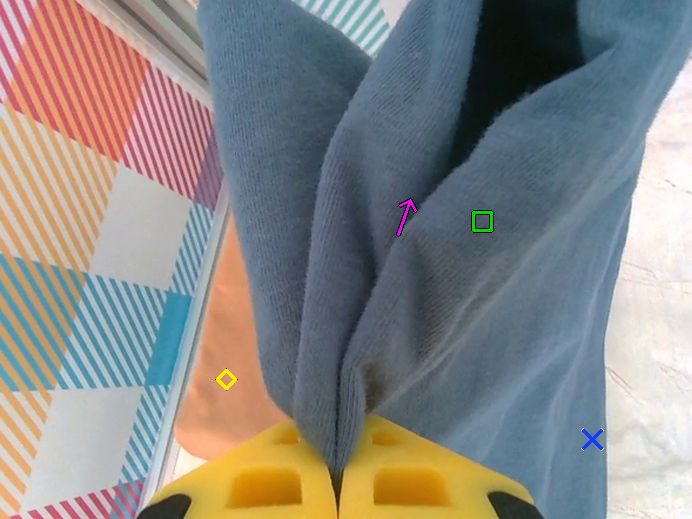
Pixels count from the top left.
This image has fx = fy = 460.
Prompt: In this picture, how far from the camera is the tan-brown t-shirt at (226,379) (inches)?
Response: 11.0 inches.

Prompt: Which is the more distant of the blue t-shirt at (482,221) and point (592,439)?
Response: Point (592,439).

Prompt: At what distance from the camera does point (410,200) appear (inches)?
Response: 3.1 inches.

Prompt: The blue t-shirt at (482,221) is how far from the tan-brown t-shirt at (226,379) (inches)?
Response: 9.4 inches.

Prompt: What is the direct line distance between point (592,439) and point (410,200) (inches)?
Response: 8.2 inches.

